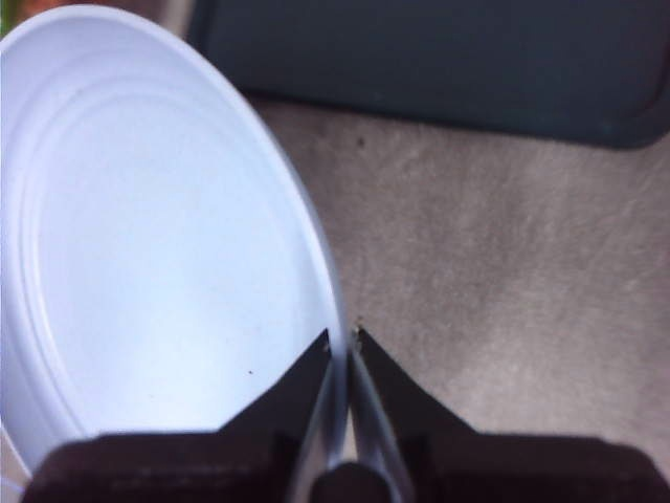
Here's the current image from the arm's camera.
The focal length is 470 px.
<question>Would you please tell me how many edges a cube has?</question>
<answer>A cube has twelve edges.</answer>
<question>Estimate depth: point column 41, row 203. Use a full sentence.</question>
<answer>In this image, the depth of point column 41, row 203 is roughly 0.197 metres.</answer>
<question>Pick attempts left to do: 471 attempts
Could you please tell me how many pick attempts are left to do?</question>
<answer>471 attempts</answer>
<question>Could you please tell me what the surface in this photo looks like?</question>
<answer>It is a plain, greyish-brown surface with a slightly mottled look.</answer>
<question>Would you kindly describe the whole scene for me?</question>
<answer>A gripper with dark, pointed fingers is at the rim of a pale, round dish that looks like a plate or shallow bowl. A dark, flat object with rounded corners lies at the top of the view, on or above a greyish-brown surface. There is also a small patch of orange and green in the top left corner.</answer>
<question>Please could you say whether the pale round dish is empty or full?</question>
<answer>It looks empty.</answer>
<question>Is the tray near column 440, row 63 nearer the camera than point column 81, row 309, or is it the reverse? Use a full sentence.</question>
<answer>Between the tray near column 440, row 63 and point column 81, row 309, the one closer to the camera is point column 81, row 309.</answer>
